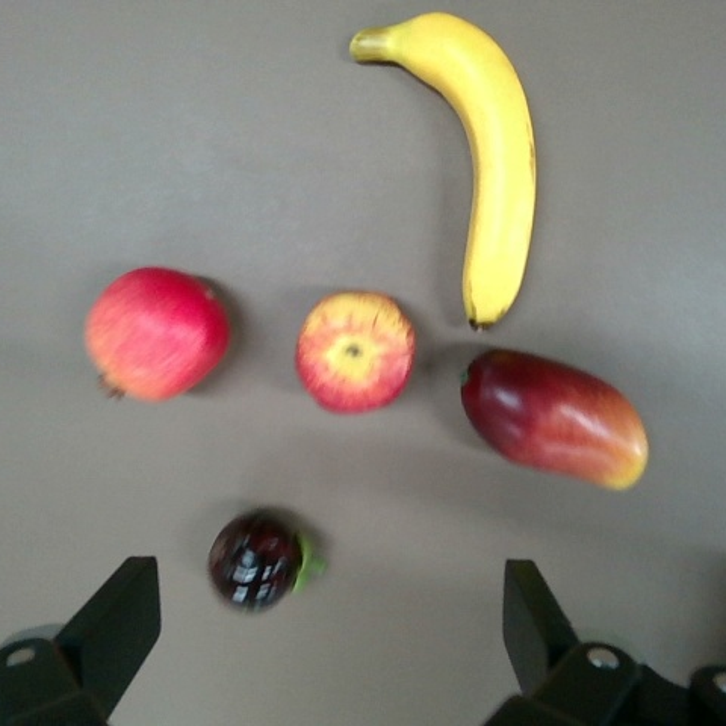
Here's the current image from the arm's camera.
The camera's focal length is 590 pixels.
Tap the red round fruit at (156, 333) on its right side, camera view. Does the red round fruit at (156, 333) end up farther or closer, relative to the apple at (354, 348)?

farther

Would nudging the banana a little to the left in the camera's view make the gap between the banana and the gripper larger or smaller?

smaller

Suppose the frame were flipped horizontally; would the red round fruit at (156, 333) then be leftward of the banana?

no

